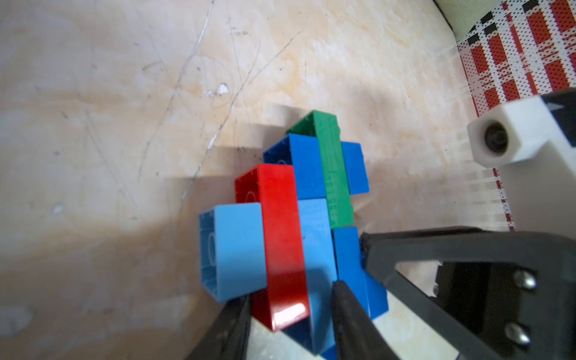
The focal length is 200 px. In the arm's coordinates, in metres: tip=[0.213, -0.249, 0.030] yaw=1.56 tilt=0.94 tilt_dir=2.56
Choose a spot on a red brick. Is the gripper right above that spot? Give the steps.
Red brick: at (280, 224)
Going straight down, the gripper lands at: (291, 292)
Error right in the image ≈ -0.013 m
Error up in the image ≈ 0.029 m
Image right, in the arm's axes = (cos(yaw), sin(yaw)) = (cos(1.56), sin(1.56)) = (0.011, 1.000)
Image up, in the arm's axes = (-sin(yaw), cos(yaw)) = (-1.000, 0.011)
Move = error right · image right + error up · image up = -0.013 · (0.011, 1.000) + 0.029 · (-1.000, 0.011) = (-0.029, -0.013) m
Target = tip + move = (0.213, -0.249) + (-0.029, -0.013) = (0.184, -0.262) m
Distance to move = √((-0.029)² + (-0.013)²) = 0.032 m
Lined up (within 0.02 m)? 0.032 ≥ 0.02, so no
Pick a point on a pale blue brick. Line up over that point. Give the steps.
Pale blue brick: at (315, 236)
Going straight down, the gripper lands at: (291, 292)
Error right in the image ≈ 0.007 m
Error up in the image ≈ 0.024 m
Image right, in the arm's axes = (cos(yaw), sin(yaw)) = (cos(1.56), sin(1.56)) = (0.011, 1.000)
Image up, in the arm's axes = (-sin(yaw), cos(yaw)) = (-1.000, 0.011)
Move = error right · image right + error up · image up = 0.007 · (0.011, 1.000) + 0.024 · (-1.000, 0.011) = (-0.024, 0.007) m
Target = tip + move = (0.213, -0.249) + (-0.024, 0.007) = (0.189, -0.242) m
Distance to move = √((-0.024)² + 0.007²) = 0.025 m
Already lined up (within 0.02 m)? 0.025 ≥ 0.02, so no
